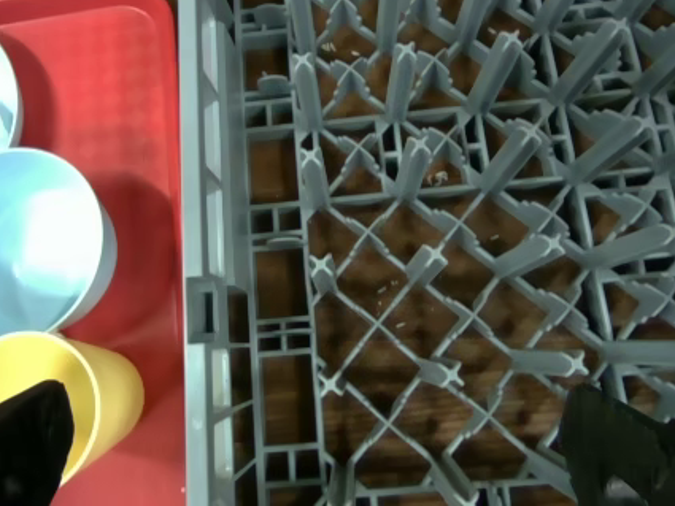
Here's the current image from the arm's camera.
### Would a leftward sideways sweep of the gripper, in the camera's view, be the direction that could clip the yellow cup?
yes

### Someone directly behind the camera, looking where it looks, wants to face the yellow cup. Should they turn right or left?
left

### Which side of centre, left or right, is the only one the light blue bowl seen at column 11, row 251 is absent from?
right

